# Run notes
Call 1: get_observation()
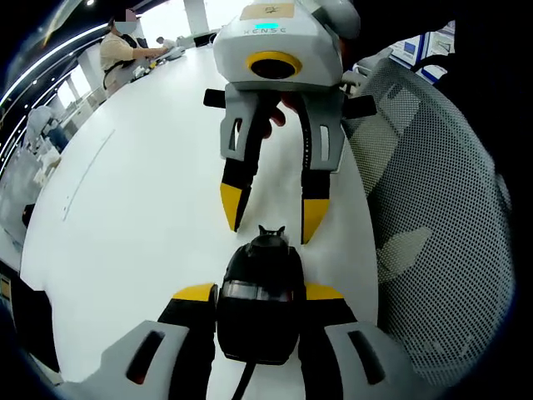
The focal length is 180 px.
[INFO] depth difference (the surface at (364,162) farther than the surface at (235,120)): 96 millimetres
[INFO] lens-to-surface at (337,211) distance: 186 millimetres
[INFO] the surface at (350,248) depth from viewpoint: 163 millimetres
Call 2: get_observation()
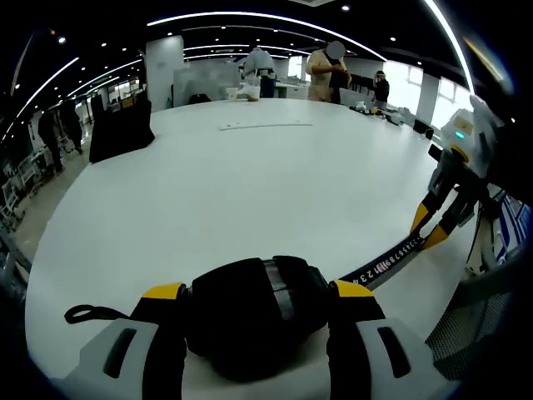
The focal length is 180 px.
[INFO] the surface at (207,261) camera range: 163 millimetres
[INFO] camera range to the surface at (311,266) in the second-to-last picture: 158 millimetres
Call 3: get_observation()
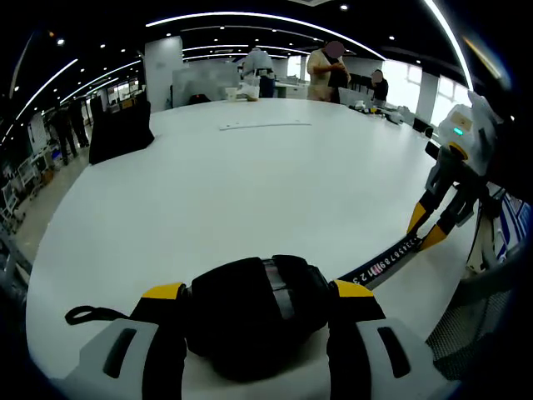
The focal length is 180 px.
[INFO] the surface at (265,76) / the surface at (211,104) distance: 1921 millimetres
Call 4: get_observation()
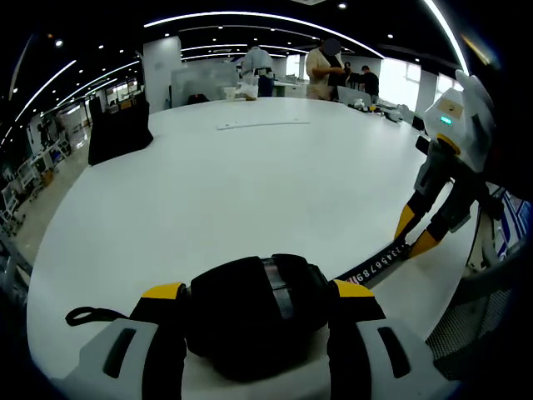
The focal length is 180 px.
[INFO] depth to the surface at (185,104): 925 millimetres
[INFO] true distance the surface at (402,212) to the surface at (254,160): 259 millimetres
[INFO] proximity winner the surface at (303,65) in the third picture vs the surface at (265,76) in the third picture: the surface at (265,76) in the third picture
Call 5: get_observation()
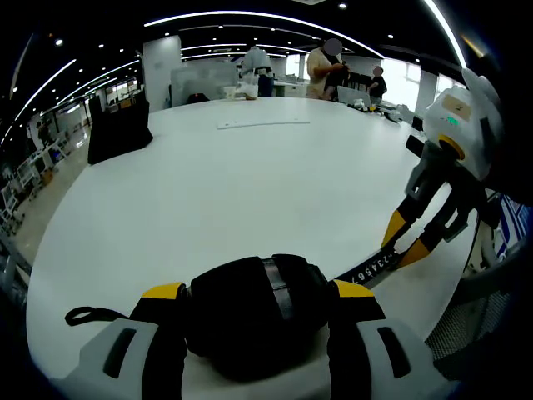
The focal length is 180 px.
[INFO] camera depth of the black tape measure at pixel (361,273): 143 millimetres
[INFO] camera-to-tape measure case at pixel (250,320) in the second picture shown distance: 54 millimetres
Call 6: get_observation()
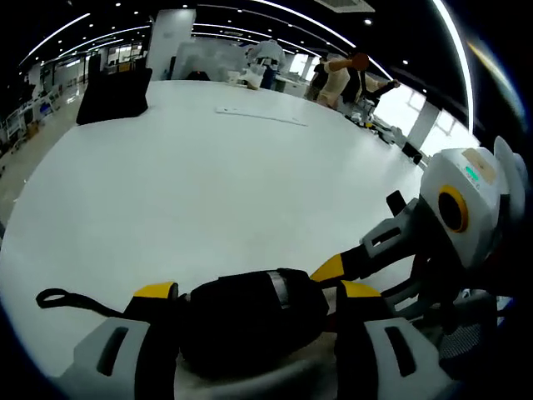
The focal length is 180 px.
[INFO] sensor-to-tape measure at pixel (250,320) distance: 58 millimetres
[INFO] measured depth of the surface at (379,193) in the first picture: 198 millimetres
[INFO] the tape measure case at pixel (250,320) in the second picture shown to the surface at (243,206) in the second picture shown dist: 177 millimetres
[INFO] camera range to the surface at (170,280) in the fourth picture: 142 millimetres
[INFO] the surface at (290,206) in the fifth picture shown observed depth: 228 millimetres
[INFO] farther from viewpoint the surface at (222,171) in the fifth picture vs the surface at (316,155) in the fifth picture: the surface at (316,155) in the fifth picture
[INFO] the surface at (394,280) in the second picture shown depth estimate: 142 millimetres
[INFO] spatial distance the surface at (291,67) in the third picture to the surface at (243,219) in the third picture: 6828 millimetres
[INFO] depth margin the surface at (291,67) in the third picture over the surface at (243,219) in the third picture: 4705 millimetres
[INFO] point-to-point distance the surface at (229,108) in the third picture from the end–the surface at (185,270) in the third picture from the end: 740 millimetres
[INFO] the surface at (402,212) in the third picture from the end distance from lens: 174 millimetres
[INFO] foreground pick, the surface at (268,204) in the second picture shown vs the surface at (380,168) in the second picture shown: the surface at (268,204) in the second picture shown
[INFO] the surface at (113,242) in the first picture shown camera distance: 177 millimetres
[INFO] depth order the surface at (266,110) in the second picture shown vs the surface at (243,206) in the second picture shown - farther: the surface at (266,110) in the second picture shown
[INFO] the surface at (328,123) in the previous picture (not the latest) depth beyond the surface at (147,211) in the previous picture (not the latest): 354 millimetres
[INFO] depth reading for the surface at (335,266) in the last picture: 140 millimetres
